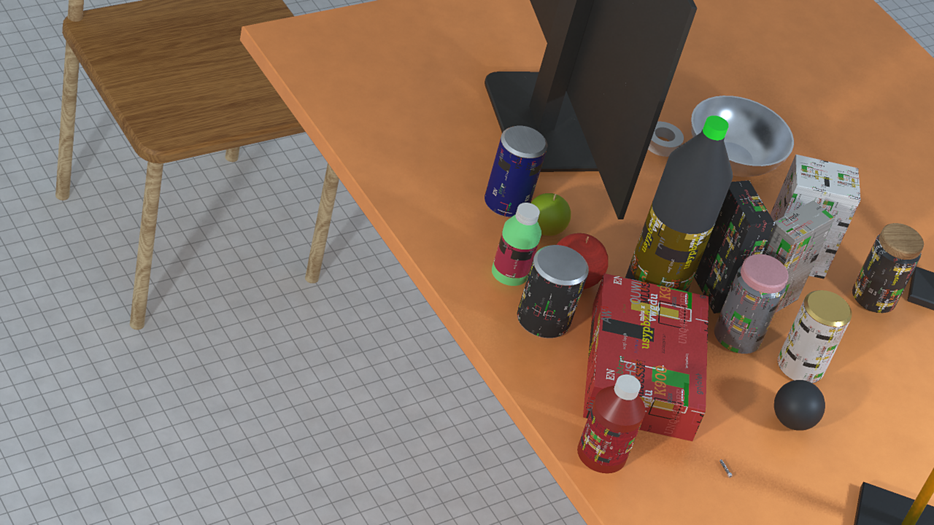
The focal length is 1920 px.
Operator: Looking at this photo, what's the depth of the bowl near (747,133)? [m] Number only.
Robot: 2.94
Operator: How far into the scene is the bottle near (517,246), counting from the camera? [m] Number only.
Robot: 2.57
Operator: What's the depth to the surface at (608,480)? [m] Number only.
Robot: 2.41
Operator: How far is the bowl near (747,133) located from the bottle near (517,246)? [m] Number only.
Robot: 0.55
Operator: please estimate depth for the surface at (520,246)
[m] Number only.
Robot: 2.57
